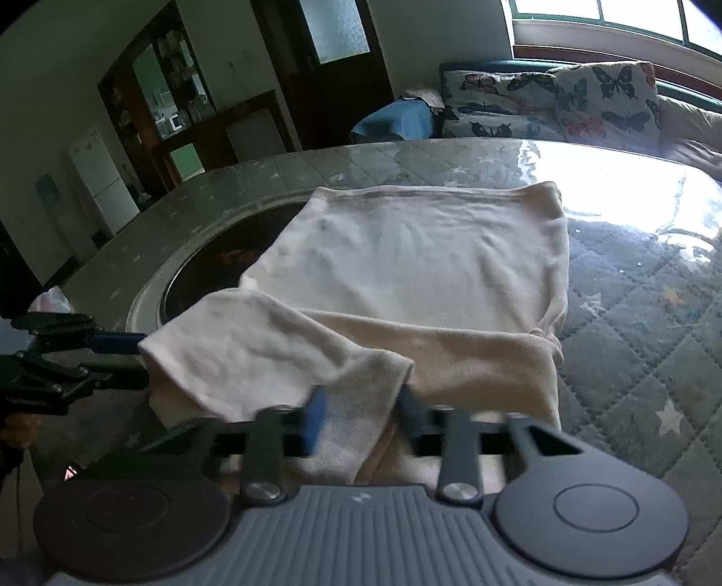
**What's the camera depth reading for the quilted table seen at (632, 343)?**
0.161 m.

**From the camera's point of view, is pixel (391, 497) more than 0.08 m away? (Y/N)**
N.

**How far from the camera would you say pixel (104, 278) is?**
0.485 m.

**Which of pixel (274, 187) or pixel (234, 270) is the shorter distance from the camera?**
Pixel (234, 270).

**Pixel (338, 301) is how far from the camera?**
0.252 m.

